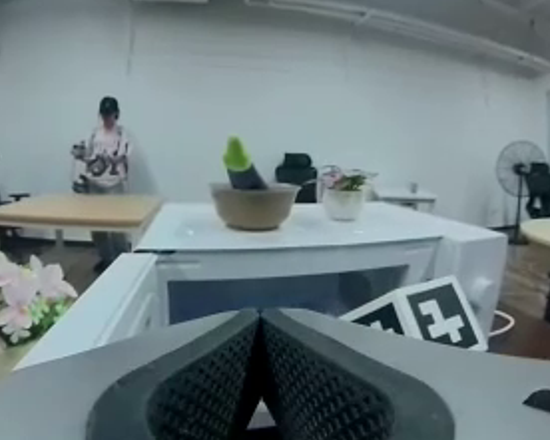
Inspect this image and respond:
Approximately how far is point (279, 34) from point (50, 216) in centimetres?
313.3

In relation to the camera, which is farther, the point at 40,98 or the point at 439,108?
the point at 439,108

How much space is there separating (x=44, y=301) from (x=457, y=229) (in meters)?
0.59

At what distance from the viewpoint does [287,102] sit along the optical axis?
3.38m

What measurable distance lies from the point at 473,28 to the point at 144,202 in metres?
5.01

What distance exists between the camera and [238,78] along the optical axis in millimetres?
3213

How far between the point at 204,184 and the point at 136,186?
0.80m

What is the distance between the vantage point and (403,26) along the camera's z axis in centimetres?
315.4

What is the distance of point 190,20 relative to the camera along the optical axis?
2.95 m

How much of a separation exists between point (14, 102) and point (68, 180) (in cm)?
122.8

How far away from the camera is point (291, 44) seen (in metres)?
3.23

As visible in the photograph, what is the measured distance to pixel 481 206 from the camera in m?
4.21

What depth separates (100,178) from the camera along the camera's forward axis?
244.8 cm

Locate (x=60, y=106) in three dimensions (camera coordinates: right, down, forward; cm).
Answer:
(-252.7, -126.5, 286.9)

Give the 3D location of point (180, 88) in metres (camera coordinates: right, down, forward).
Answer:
(-1.083, -1.493, 3.116)

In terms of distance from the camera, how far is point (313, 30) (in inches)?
127.54

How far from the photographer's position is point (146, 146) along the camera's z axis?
3.19m

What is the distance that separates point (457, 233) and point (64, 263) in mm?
3331

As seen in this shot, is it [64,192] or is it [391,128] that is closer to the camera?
[64,192]

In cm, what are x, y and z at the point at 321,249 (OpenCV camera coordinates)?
(5.0, 3.2, 32.3)

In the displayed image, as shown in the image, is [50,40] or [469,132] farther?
[469,132]
